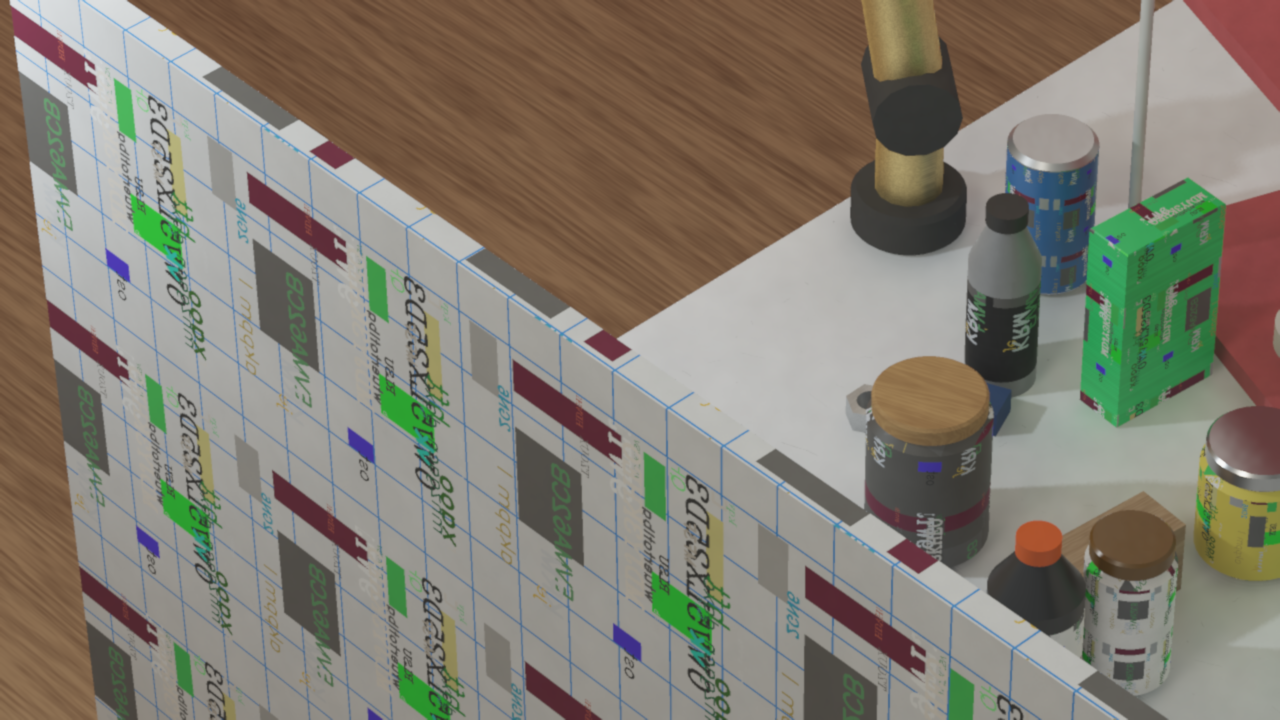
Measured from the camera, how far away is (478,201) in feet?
15.731

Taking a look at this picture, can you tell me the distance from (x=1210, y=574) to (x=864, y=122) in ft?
5.351

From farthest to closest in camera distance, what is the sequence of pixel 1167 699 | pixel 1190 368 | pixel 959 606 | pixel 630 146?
pixel 630 146 > pixel 1190 368 > pixel 1167 699 > pixel 959 606

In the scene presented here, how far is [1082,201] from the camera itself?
3482mm

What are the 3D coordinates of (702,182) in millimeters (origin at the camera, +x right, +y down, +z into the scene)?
(62, -176, 4813)

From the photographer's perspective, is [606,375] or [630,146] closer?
[606,375]

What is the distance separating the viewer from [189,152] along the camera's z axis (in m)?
2.840

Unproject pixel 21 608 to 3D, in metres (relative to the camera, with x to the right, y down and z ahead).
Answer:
(-0.555, 0.223, 4.359)

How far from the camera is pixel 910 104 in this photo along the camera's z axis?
11.434 ft

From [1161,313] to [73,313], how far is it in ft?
2.594

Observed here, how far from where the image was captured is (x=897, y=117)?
3492 millimetres

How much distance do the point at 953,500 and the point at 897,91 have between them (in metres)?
0.356

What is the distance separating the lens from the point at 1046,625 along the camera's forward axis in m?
3.131

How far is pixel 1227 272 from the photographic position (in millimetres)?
3525

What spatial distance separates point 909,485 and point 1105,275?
0.221 metres

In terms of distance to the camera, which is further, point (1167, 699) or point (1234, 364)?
point (1234, 364)

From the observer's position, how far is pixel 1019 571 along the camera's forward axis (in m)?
3.129

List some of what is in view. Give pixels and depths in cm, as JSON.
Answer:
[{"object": "can", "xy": [1056, 193], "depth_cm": 346.8}, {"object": "jar", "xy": [931, 456], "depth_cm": 323.8}]
